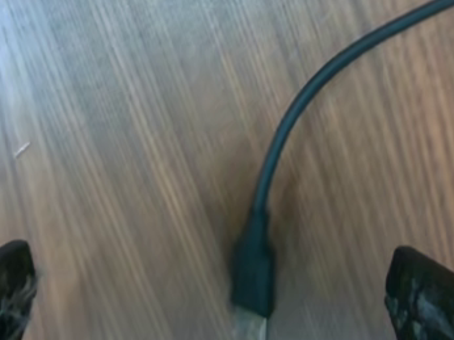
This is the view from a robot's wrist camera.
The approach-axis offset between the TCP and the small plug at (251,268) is 4 centimeters.
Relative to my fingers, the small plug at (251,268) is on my right.
